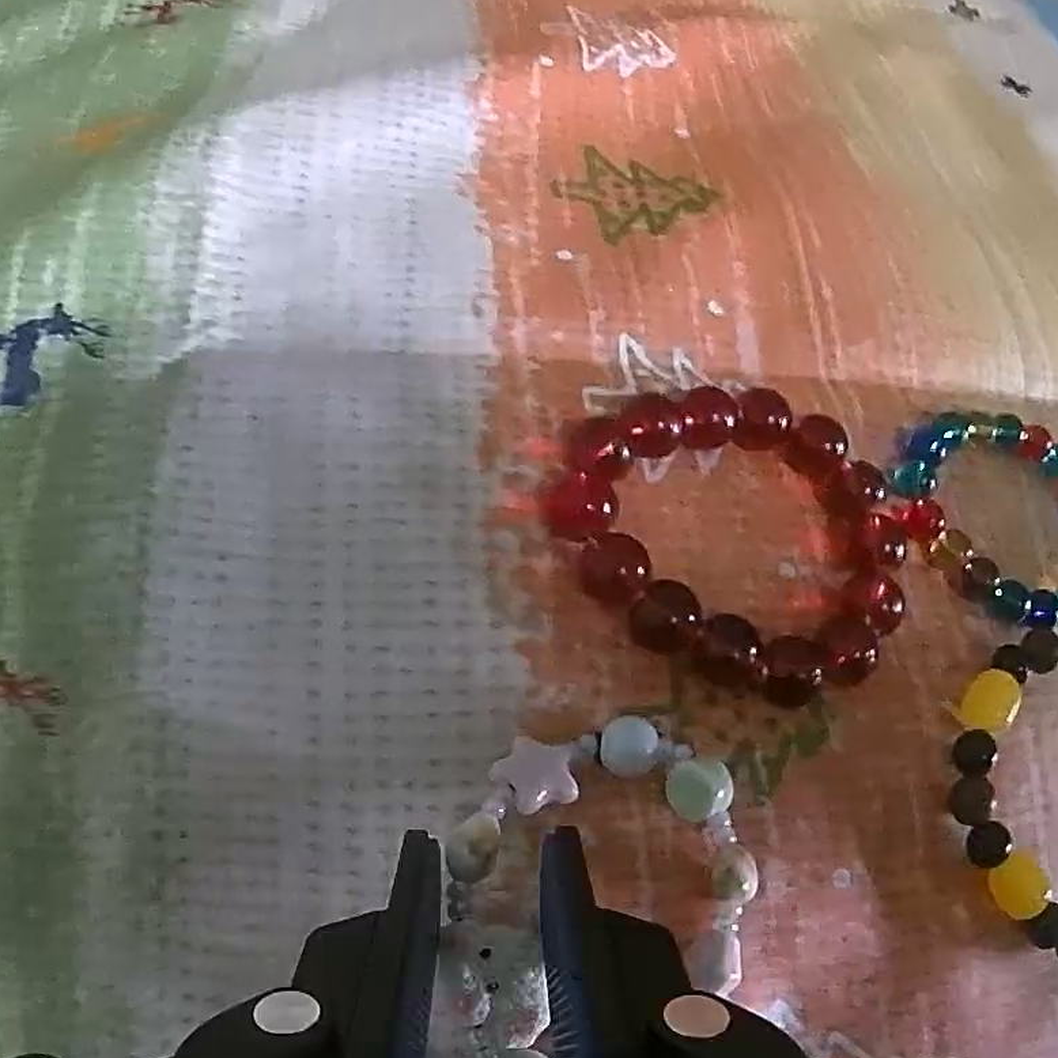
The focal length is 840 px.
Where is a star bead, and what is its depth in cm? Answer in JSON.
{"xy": [537, 774], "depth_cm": 13.6}
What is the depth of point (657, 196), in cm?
18.5
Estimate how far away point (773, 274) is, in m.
0.180
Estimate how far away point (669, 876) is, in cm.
13.5
